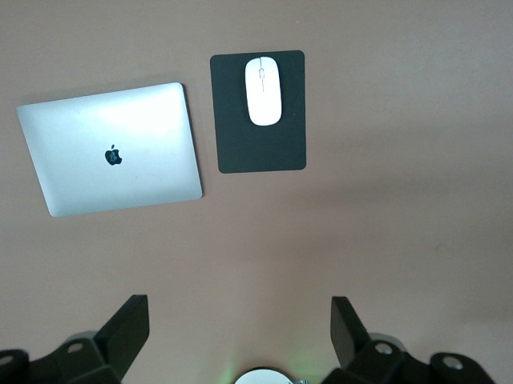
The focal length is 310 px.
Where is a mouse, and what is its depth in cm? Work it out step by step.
Location: (262, 74)
Edges: (260, 57), (266, 124)
Size in the image = sqrt((266 - 260)^2 + (124 - 57)^2) = 67 px
Real size ≈ 11.2 cm
Depth = focal length * real size / size in the image = 310 * 11.2 / 67 = 51.8 cm
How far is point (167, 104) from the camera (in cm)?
55.0
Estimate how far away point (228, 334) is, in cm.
68.3
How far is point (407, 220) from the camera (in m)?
0.611
